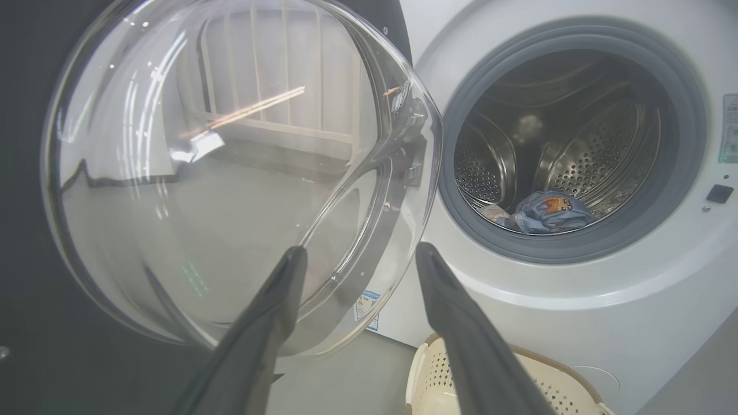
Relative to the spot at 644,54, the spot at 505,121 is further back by 0.385 m.
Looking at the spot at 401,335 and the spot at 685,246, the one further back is the spot at 401,335.
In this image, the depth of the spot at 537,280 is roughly 0.469 m.
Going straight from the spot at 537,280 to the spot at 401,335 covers 0.302 m.
